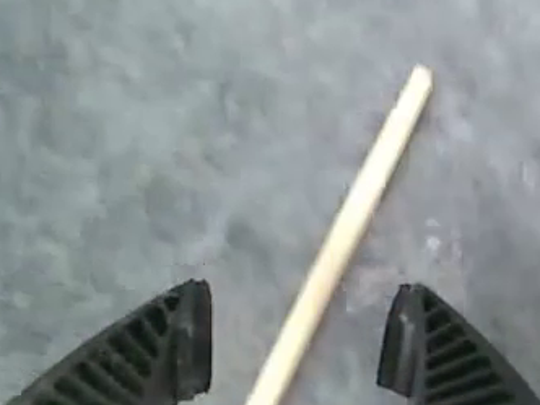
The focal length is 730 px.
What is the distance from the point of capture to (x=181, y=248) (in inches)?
6.57

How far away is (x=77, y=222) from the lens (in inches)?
6.60

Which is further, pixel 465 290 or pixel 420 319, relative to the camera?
pixel 465 290

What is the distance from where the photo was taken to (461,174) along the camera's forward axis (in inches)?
6.39

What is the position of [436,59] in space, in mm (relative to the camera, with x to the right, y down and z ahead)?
(37, -31, 161)

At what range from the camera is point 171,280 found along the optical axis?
0.550 feet

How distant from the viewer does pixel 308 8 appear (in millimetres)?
161

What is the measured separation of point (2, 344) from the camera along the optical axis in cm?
17.1

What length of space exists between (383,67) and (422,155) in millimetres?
21

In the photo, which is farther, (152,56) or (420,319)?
(152,56)

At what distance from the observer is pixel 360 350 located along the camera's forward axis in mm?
166

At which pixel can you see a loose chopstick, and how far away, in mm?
(370, 179), 162 mm

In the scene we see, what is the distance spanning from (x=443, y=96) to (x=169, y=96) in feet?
0.20

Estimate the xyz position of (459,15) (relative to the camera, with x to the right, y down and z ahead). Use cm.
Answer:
(4.1, -4.1, 15.9)

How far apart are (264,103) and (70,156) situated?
4.6 cm

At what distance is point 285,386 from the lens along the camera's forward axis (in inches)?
6.57

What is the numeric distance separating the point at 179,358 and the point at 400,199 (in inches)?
2.66
